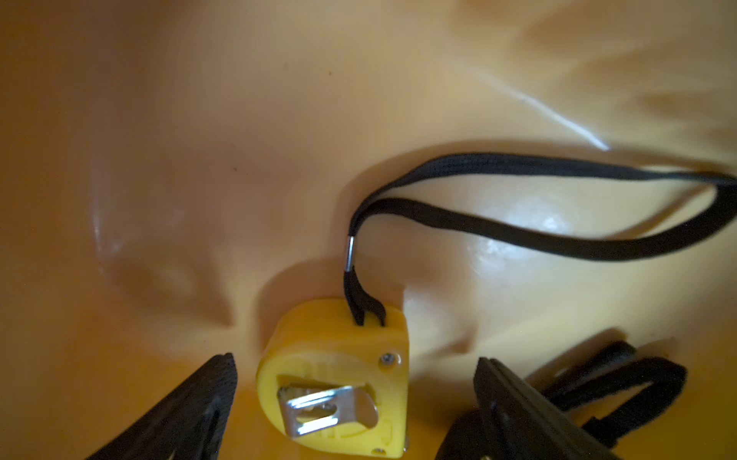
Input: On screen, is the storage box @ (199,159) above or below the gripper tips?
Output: Above
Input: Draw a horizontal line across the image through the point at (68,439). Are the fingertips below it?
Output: No
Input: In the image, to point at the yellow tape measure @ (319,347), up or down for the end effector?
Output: Up
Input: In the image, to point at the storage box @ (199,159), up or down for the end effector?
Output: Up
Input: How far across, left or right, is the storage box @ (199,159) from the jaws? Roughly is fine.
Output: 5 centimetres left
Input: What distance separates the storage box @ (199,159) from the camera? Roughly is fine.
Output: 8 centimetres
